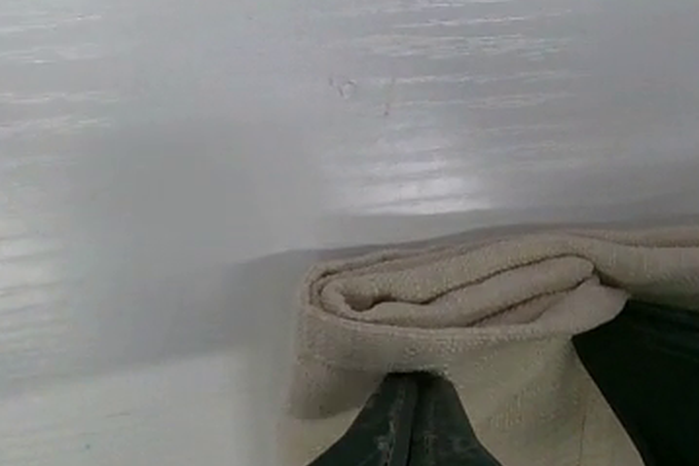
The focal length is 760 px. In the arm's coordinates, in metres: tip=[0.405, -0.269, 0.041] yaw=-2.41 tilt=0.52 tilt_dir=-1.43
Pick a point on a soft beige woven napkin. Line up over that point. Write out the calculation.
Soft beige woven napkin: pixel (489, 312)
Where the gripper would land: (392, 336)
Offset right in the picture ≈ 0.019 m
Offset up in the picture ≈ 0.007 m
Picture right, in the arm's axes = (cos(yaw), sin(yaw)) = (cos(-2.41), sin(-2.41)) = (-0.744, -0.668)
Picture up, in the arm's axes = (-sin(yaw), cos(yaw)) = (0.668, -0.744)
Move = offset right × picture right + offset up × picture up = 0.019 × (-0.744, -0.668) + 0.007 × (0.668, -0.744) = (-0.009, -0.018) m
Target = tip + move = (0.405, -0.269) + (-0.009, -0.018) = (0.396, -0.287) m
Distance to move = √((-0.009)² + (-0.018)²) = 0.02012 m
Already lined up (within 0.02 m)? 0.02012 ≥ 0.02, so no
